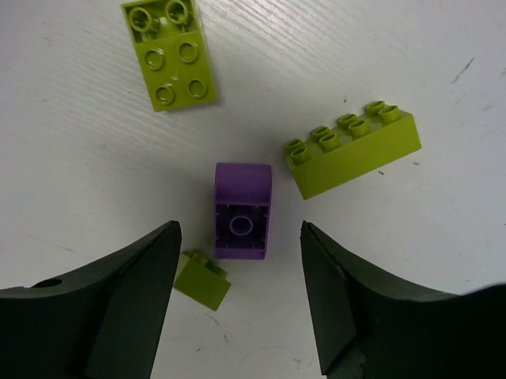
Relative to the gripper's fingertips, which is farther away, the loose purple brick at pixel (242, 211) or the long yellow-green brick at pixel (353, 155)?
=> the long yellow-green brick
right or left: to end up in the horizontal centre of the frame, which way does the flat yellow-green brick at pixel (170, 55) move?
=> right
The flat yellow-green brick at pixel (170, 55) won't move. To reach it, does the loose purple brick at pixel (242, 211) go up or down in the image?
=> up
